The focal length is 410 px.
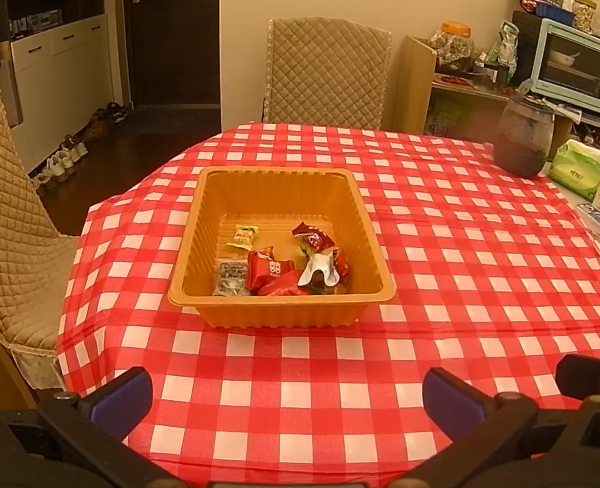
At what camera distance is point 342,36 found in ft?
4.35

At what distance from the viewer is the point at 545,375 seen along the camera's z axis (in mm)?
390

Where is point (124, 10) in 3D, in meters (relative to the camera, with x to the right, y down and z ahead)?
(-1.391, -1.917, 2.752)

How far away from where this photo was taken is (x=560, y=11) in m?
1.10

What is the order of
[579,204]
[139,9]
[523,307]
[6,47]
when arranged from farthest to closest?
[139,9], [6,47], [579,204], [523,307]

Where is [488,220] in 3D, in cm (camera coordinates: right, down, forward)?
(31.3, -4.2, 64.0)

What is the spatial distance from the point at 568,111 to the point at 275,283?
141.9 cm

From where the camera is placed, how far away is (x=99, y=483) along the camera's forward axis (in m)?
0.05

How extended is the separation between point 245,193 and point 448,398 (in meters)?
0.51

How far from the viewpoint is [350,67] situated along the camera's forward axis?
1.38 metres

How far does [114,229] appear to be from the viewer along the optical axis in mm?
570

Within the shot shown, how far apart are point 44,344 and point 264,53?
52.65 inches

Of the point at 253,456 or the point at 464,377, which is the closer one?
the point at 253,456

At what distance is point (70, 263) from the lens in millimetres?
1009

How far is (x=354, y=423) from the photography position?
1.130 feet

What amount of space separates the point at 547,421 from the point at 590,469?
28 millimetres

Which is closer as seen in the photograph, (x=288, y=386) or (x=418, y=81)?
(x=288, y=386)

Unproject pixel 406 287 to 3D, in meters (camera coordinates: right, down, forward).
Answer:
(0.132, 0.053, 0.499)

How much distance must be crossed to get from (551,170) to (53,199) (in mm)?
2349

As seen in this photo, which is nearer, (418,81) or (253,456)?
(253,456)

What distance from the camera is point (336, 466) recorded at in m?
0.31

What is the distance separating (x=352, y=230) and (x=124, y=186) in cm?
202.8

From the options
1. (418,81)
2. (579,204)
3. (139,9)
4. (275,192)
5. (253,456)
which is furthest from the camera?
(139,9)
